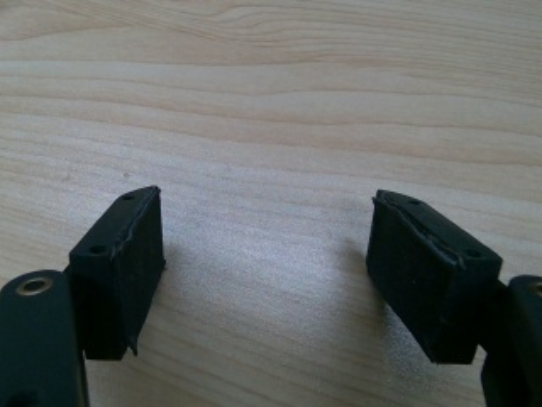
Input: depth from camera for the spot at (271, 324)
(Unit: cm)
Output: about 9.9 cm
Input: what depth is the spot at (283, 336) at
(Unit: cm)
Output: about 9.8 cm
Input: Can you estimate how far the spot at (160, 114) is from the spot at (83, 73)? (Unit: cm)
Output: about 3.8 cm
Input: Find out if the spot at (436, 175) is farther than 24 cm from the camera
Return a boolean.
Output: false
